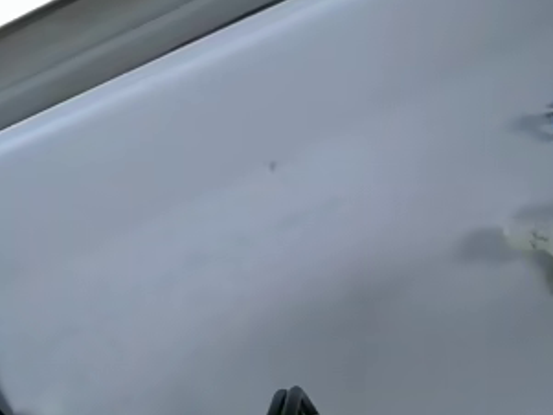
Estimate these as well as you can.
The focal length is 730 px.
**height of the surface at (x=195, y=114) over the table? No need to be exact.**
~0 millimetres

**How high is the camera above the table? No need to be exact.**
~122 millimetres

